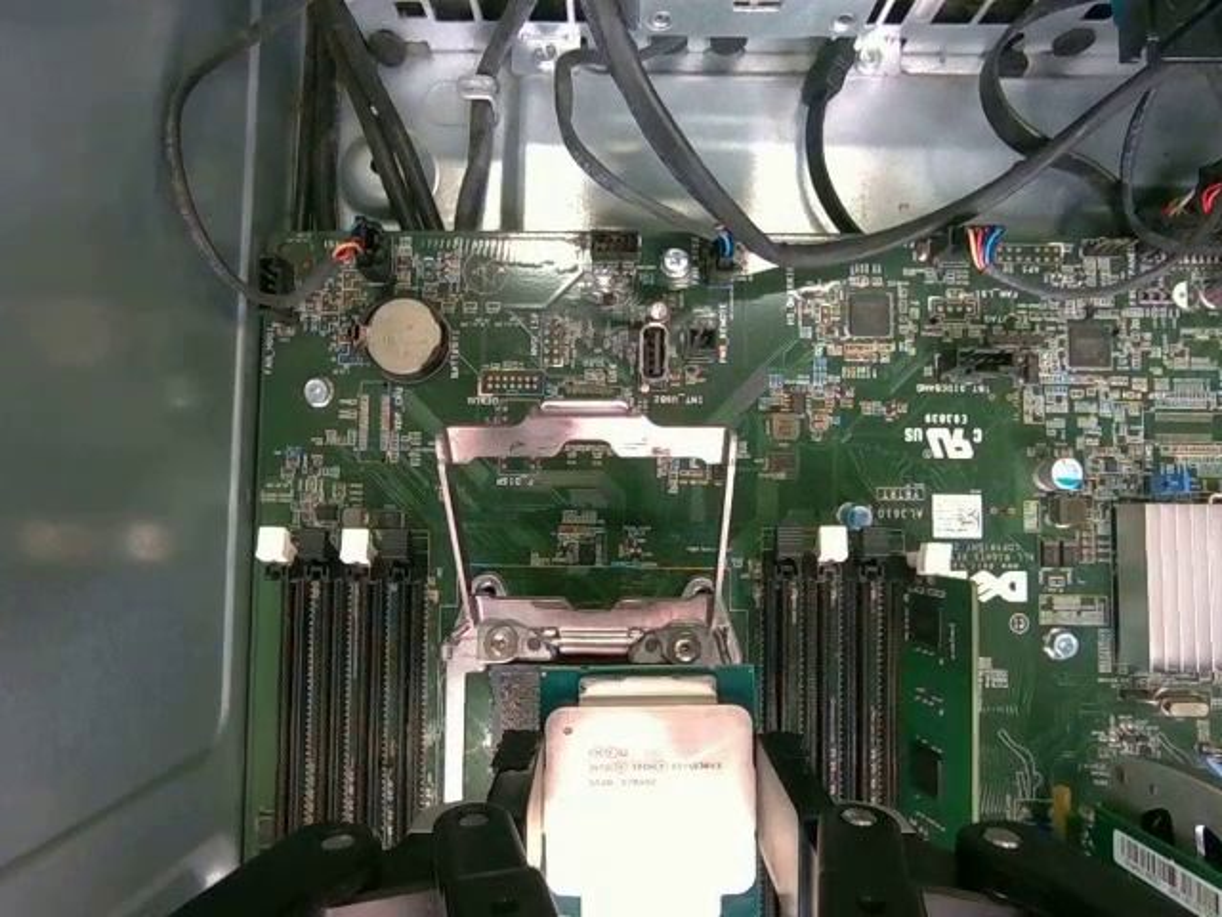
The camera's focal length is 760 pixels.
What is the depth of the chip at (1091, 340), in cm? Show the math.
True span ≈ 1.3 cm
Opposite edges: (1091, 319), (1091, 367)
Span in pixels = 367 - 319 = 48 px
Distance from the camera = focal length · true span / span in pixels = 760 · 1.3 / 48 = 20.6 cm
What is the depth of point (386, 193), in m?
0.215
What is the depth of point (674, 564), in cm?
19.7
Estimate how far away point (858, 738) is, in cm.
19.1
